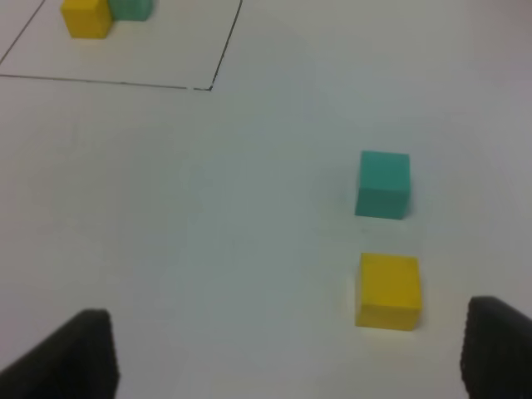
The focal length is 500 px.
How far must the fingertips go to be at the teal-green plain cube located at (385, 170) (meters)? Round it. 0.31 meters
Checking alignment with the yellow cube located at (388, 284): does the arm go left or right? right
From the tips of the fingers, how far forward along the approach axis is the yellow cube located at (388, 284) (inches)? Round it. 8 inches
